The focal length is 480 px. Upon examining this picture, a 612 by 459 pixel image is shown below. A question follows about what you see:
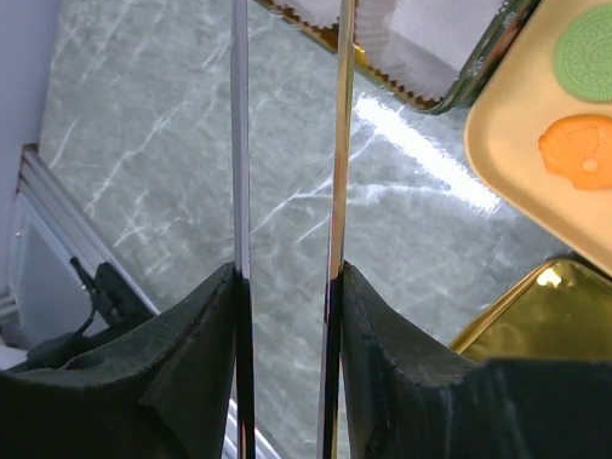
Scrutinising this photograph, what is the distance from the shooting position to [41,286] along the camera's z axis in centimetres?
66.6

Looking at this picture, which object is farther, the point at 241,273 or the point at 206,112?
the point at 206,112

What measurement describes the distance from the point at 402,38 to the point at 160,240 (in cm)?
31.3

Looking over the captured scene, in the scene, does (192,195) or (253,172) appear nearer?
(253,172)

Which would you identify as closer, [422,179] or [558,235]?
[558,235]

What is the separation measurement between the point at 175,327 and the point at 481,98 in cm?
21.4

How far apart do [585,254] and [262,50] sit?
0.247m

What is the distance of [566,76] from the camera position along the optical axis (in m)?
0.226

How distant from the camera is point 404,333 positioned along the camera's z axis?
0.090 meters

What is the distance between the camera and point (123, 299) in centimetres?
53.2

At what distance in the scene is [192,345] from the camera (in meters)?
0.087

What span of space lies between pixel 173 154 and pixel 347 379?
360mm

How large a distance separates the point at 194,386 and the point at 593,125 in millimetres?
215

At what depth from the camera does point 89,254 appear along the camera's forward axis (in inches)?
22.14

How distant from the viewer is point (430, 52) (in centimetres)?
26.4

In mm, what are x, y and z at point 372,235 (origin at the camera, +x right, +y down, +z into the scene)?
(46, 4, 327)

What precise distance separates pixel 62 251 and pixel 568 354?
0.564 metres

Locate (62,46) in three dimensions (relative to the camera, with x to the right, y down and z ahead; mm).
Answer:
(-258, -194, 495)

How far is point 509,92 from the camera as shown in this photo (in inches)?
9.77

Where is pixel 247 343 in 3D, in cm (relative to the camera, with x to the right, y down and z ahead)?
(-1.6, 3.2, 13.4)

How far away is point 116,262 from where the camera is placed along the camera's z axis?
1.758 ft

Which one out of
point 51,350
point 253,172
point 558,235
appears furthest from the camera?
point 51,350

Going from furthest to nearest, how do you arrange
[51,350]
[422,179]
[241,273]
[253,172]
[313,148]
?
1. [51,350]
2. [253,172]
3. [313,148]
4. [422,179]
5. [241,273]
